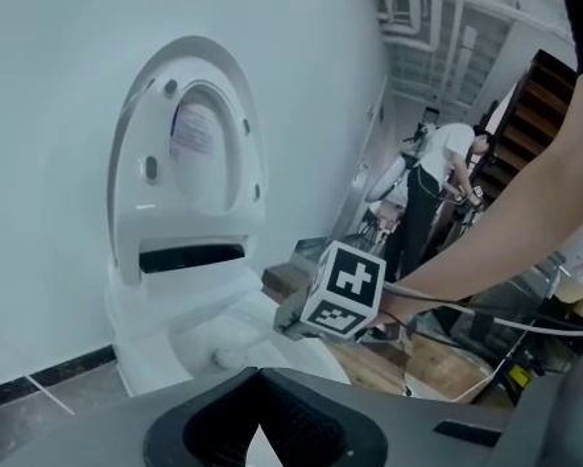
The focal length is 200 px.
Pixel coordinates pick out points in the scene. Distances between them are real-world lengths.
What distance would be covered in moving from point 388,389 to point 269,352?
2.303 feet

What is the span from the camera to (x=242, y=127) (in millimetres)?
499

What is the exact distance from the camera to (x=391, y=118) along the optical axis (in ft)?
9.756

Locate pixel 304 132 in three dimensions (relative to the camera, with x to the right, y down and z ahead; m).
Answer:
(0.080, -0.554, 1.084)

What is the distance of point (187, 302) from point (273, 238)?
2.868 ft

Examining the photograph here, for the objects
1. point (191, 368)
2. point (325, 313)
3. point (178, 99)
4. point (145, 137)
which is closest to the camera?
point (325, 313)

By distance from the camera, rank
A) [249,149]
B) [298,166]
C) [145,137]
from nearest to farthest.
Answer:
1. [145,137]
2. [249,149]
3. [298,166]

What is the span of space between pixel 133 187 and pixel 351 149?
1.973 meters

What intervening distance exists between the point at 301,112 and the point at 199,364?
1.161 meters

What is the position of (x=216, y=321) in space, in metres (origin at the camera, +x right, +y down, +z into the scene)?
(-0.213, 0.254, 0.514)

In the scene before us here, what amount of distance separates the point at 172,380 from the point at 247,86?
2.322 feet

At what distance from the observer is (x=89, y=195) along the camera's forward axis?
32.0 centimetres

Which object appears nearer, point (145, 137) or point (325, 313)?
point (325, 313)

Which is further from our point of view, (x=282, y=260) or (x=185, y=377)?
(x=282, y=260)

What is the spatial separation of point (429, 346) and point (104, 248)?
1.593m

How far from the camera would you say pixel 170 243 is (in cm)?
35.6

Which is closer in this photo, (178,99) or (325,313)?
(325,313)

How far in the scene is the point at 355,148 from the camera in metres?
2.000

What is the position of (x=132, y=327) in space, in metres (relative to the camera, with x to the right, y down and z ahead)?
(-0.266, 0.153, 0.245)

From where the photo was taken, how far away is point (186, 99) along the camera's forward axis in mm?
392

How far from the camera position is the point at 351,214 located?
2991 millimetres

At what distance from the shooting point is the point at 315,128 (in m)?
1.177

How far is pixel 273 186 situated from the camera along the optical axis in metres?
1.020
